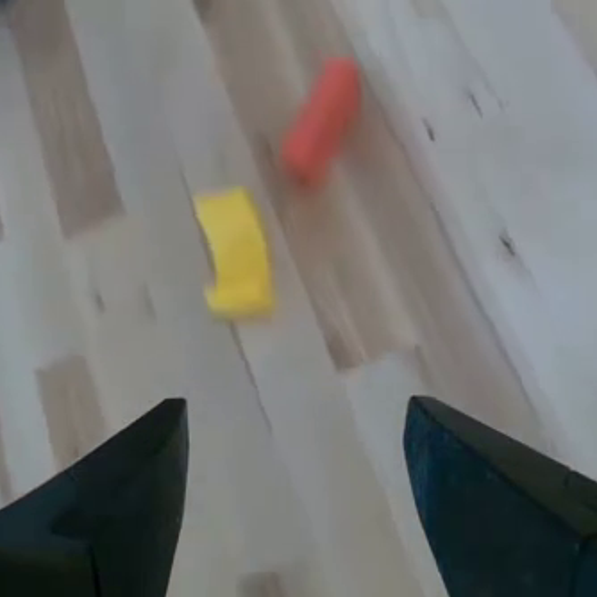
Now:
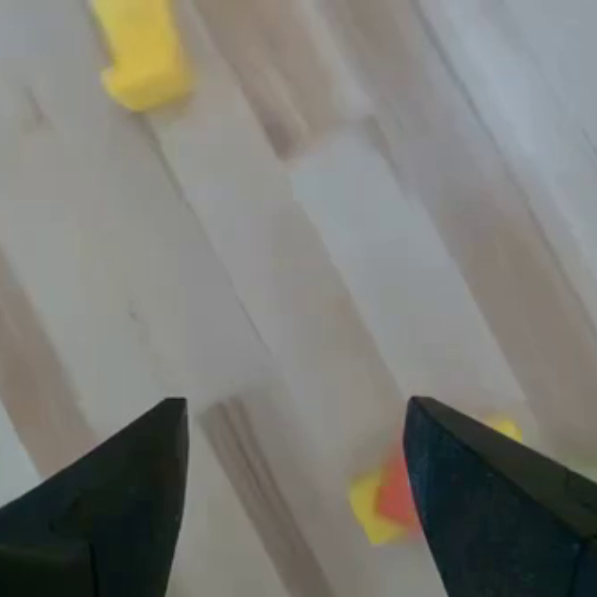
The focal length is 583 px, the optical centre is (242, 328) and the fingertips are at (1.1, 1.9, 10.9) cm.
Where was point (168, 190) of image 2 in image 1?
[243, 384]
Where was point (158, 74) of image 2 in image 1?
[248, 298]
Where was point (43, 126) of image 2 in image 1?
[152, 317]
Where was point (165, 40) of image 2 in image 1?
[257, 273]
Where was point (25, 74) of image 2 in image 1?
[146, 278]
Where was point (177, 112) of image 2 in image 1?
[260, 325]
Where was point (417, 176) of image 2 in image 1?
[451, 399]
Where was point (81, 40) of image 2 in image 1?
[195, 261]
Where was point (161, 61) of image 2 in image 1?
[251, 289]
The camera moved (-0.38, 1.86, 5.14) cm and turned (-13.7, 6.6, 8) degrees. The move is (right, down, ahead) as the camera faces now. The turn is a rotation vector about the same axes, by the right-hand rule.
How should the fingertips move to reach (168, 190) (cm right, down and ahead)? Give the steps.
Same point in image 1: (243, 384)
Lens distortion: small
Corrected for the turn = (243, 384) rotated by (13.7, -6.6, -8) degrees = (173, 248)
Shift in y = 248 − 190 = 58 px
Pixels from centre = 248 − 328 = -80 px
Depth = (focal length × move down − pixels from centre × move ahead) ÷ shift = (583 × 1.86 − (-80) × 5.14) ÷ 58 = (1084.38 − (-411.2)) ÷ 58 = 1495.58 ÷ 58 = 25.8 cm
Right of the camera = (x − centre x) × depth ÷ focal length = (168 − 242) × 25.8 ÷ 583 = -3.3 cm
Down from the camera = (y − centre y) × depth ÷ focal length = (190 − 328) × 25.8 ÷ 583 = -6.1 cm
From the fingertips = (right, down, depth) − fingertips = (-3.3, -6.1, 25.8) − (1.1, 1.9, 10.9) = (-4.4, -8.0, 14.9) cm
If I closed now, would that point be between the fingertips? no
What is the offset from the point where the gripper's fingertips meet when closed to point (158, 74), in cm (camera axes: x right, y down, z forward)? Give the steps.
Same point in image 1: (248, 298)
Lens distortion: small
Corrected for the turn = (248, 298) rotated by (13.7, -6.6, -8) degrees = (165, 158)
Shift in y = 158 − 74 = 84 px
Pixels from centre = 158 − 328 = -170 px
Depth = (focal length × move down − pixels from centre × move ahead) ÷ shift = (583 × 1.86 − (-170) × 5.14) ÷ 84 = (1084.38 − (-873.8)) ÷ 84 = 1958.18 ÷ 84 = 23.3 cm
Right of the camera = (x − centre x) × depth ÷ focal length = (158 − 242) × 23.3 ÷ 583 = -3.4 cm
Down from the camera = (y − centre y) × depth ÷ focal length = (74 − 328) × 23.3 ÷ 583 = -10.2 cm
From the fingertips = (right, down, depth) − fingertips = (-3.4, -10.2, 23.3) − (1.1, 1.9, 10.9) = (-4.5, -12.1, 12.4) cm
If I closed now, would that point be between the fingertips? no
